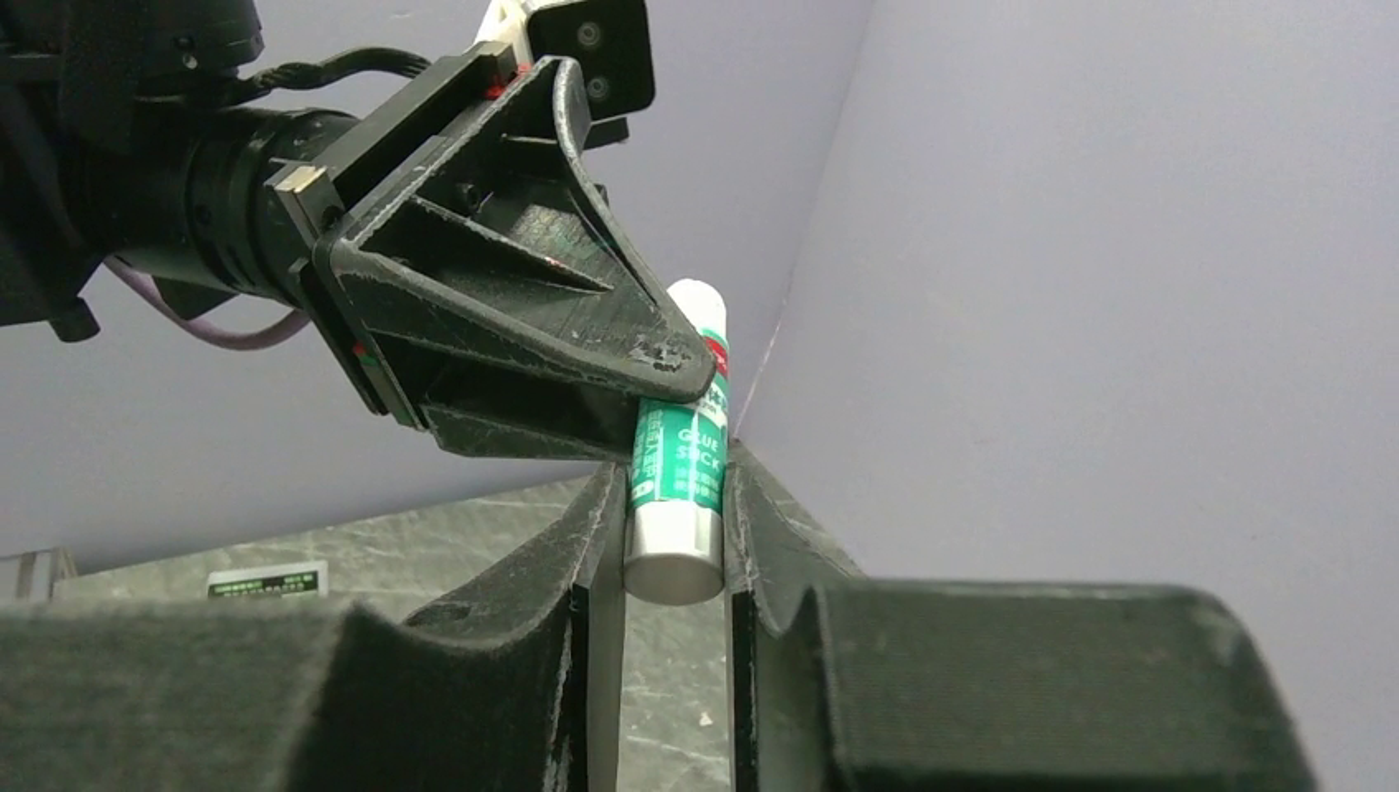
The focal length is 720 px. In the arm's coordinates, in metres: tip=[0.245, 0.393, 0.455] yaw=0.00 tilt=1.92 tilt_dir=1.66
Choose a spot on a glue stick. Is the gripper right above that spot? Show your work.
Glue stick: at (672, 570)
Where the gripper would land: (684, 482)
Error right in the picture ≈ -0.002 m
Error up in the picture ≈ -0.031 m
Picture right, in the arm's axes = (cos(yaw), sin(yaw)) = (cos(0.00), sin(0.00)) = (1.000, 0.000)
Picture up, in the arm's axes = (-sin(yaw), cos(yaw)) = (0.000, 1.000)
Move = error right × picture right + error up × picture up = -0.002 × (1.000, 0.000) + (-0.031) × (0.000, 1.000) = (-0.002, -0.031) m
Target = tip + move = (0.245, 0.393) + (-0.002, -0.031) = (0.243, 0.362) m
Distance to move = √((-0.002)² + (-0.031)²) = 0.031 m
Lined up (within 0.02 m)? 0.031 ≥ 0.02, so no
